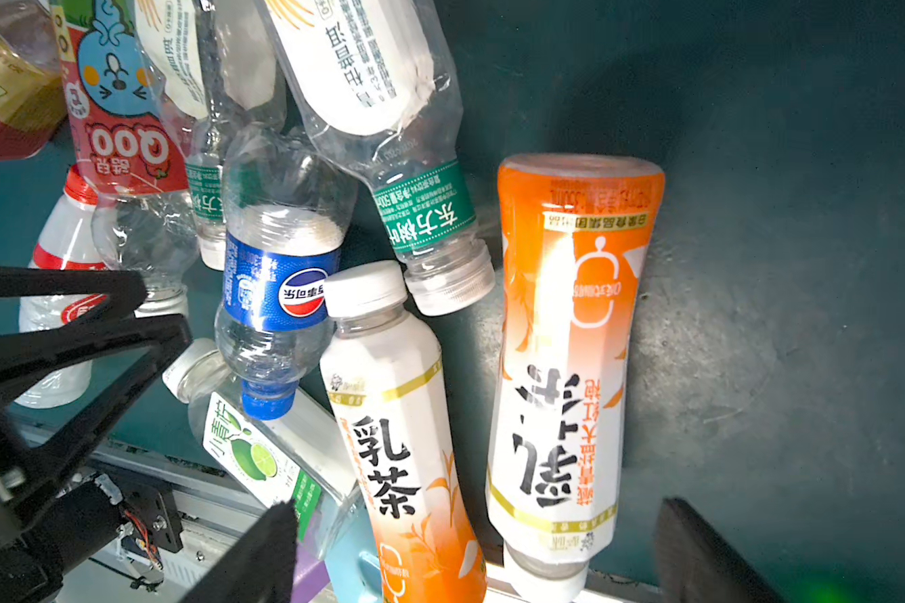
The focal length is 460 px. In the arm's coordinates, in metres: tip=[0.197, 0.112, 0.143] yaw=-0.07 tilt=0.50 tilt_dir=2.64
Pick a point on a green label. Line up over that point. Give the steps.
Green label: at (426, 208)
Going straight down, the gripper lands at: (562, 360)
Gap right in the picture ≈ -0.064 m
Gap up in the picture ≈ 0.045 m
Picture right, in the arm's axes = (cos(yaw), sin(yaw)) = (cos(-0.07), sin(-0.07)) = (0.998, -0.070)
Picture up, in the arm's axes = (-sin(yaw), cos(yaw)) = (0.070, 0.998)
Move = gap right × picture right + gap up × picture up = -0.064 × (0.998, -0.070) + 0.045 × (0.070, 0.998) = (-0.061, 0.049) m
Target = tip + move = (0.197, 0.112) + (-0.061, 0.049) = (0.136, 0.161) m
Length of the move = √((-0.061)² + 0.049²) = 0.078 m
Lined up to begin with (within 0.02 m)? 0.078 ≥ 0.02, so no
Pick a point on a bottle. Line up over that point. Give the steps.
Bottle: at (381, 361)
Going straight down, the gripper lands at: (562, 360)
Gap right in the picture ≈ -0.087 m
Gap up in the picture ≈ -0.022 m
Picture right, in the arm's axes = (cos(yaw), sin(yaw)) = (cos(-0.07), sin(-0.07)) = (0.998, -0.070)
Picture up, in the arm's axes = (-sin(yaw), cos(yaw)) = (0.070, 0.998)
Move = gap right × picture right + gap up × picture up = -0.087 × (0.998, -0.070) + (-0.022) × (0.070, 0.998) = (-0.088, -0.016) m
Target = tip + move = (0.197, 0.112) + (-0.088, -0.016) = (0.109, 0.096) m
Length of the move = √((-0.088)² + (-0.016)²) = 0.089 m
Lined up to begin with (within 0.02 m)? 0.089 ≥ 0.02, so no
